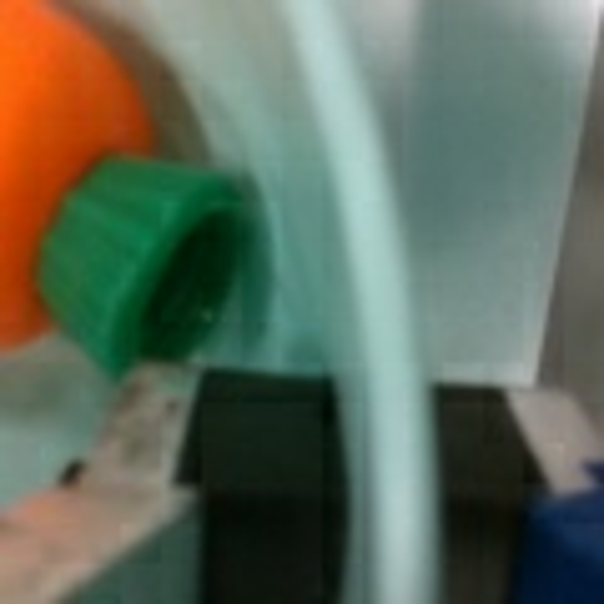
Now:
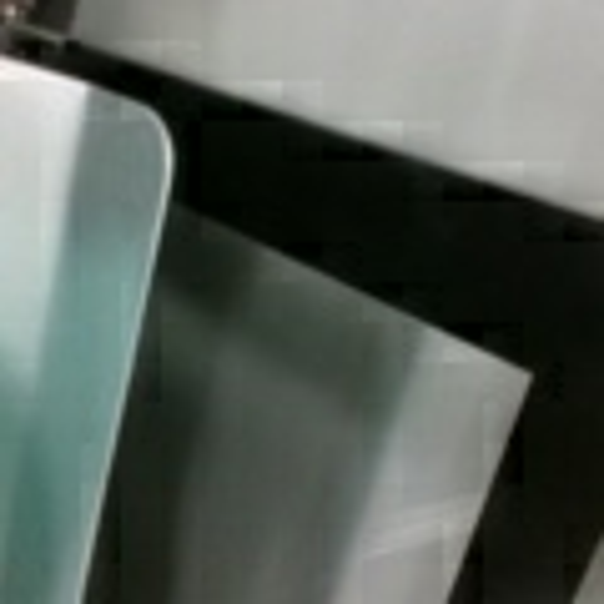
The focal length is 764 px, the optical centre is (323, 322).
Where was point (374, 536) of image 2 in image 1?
out of view
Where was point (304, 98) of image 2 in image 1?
out of view
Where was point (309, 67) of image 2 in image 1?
out of view
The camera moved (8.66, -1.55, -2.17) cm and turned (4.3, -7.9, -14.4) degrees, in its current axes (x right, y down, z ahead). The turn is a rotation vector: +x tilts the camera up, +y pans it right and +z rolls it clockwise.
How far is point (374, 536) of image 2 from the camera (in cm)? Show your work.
In image 1: out of view, so can't triangulate
Depth ≈ 18.3 cm
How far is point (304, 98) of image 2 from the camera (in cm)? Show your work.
In image 1: out of view, so can't triangulate
Depth ≈ 18.4 cm
